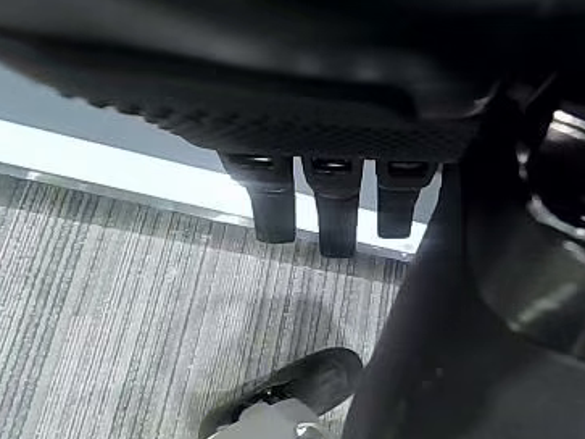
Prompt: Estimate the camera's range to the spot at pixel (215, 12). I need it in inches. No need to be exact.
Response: 2 inches

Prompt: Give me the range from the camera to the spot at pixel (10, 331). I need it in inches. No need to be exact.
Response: 22 inches

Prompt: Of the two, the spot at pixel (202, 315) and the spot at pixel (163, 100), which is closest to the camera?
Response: the spot at pixel (163, 100)

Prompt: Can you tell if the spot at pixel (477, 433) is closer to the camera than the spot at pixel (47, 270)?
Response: yes

